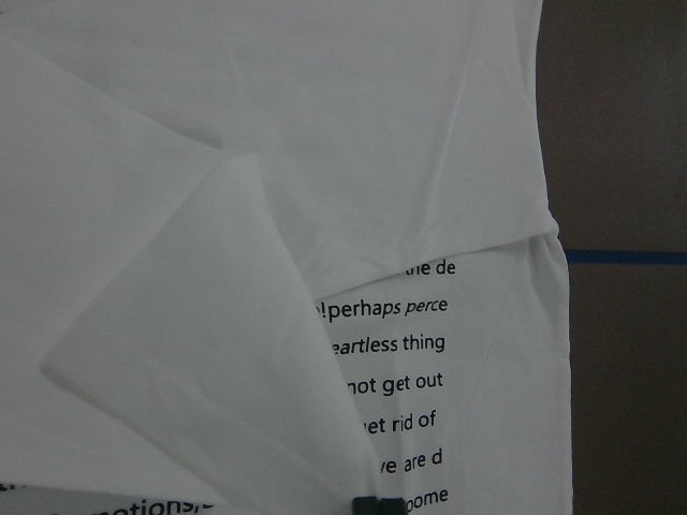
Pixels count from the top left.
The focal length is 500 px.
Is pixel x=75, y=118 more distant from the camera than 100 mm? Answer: Yep
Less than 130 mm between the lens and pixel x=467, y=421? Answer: Nope
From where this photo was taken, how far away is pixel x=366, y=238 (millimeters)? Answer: 279 mm
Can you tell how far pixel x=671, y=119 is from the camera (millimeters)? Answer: 407 mm
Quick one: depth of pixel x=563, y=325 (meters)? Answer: 0.340 m
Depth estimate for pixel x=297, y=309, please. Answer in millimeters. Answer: 211 mm
